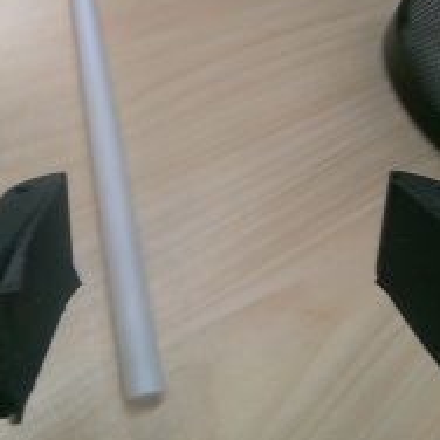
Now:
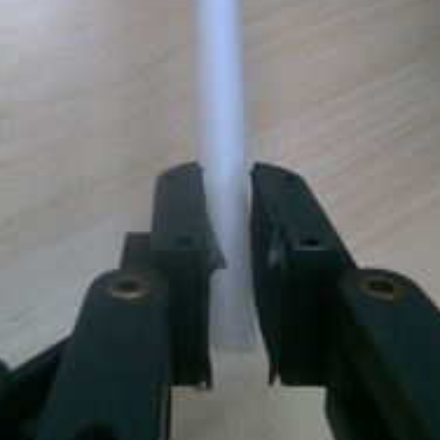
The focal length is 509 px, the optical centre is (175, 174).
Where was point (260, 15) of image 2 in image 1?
[215, 58]
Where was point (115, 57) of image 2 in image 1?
[88, 99]
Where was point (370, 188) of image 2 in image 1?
[304, 210]
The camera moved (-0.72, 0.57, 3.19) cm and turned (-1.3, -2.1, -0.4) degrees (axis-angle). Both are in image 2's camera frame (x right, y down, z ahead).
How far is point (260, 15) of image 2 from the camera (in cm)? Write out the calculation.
Match in image 1: (215, 58)
Lens distortion: small
Without the rotation = (215, 58) rotated by (1.3, 2.1, 0.4) degrees = (235, 46)
Parallax in y = 46 - 15 = 31 px
Pixels from centre = 46 - 174 = -128 px
Depth = (focal length * move down - pixels from centre * move ahead) / parallax = (509 * 0.57 - (-128) * 3.19) / 31 = (290.13 - (-408.32)) / 31 = 698.45 / 31 = 22.5 cm
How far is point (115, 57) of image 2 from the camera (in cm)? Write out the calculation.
Match in image 1: (88, 99)
Lens distortion: small
Without the rotation = (88, 99) rotated by (1.3, 2.1, 0.4) degrees = (107, 87)
Parallax in y = 87 - 57 = 30 px
Pixels from centre = 87 - 174 = -87 px
Depth = (focal length * move down - pixels from centre * move ahead) / parallax = (509 * 0.57 - (-87) * 3.19) / 30 = (290.13 - (-277.53)) / 30 = 567.66 / 30 = 18.9 cm
